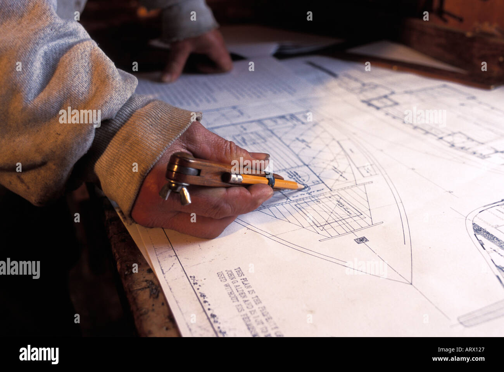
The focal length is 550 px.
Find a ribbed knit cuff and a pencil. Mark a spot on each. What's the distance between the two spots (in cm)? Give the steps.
Ribbed knit cuff: at (134, 146), depth: about 45.5 cm
Pencil: at (260, 180), depth: about 47.1 cm
Gap in the image plane: about 10.8 cm
Depth gap = 47.1 - 45.5 = 1.6 cm
Distance = sqrt(gap in the image plane^2 + depth gap^2) = sqrt(10.8^2 + 1.6^2) = 10.9 cm
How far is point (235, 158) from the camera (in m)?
0.478
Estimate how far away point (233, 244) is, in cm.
45.1
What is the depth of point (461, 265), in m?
0.424
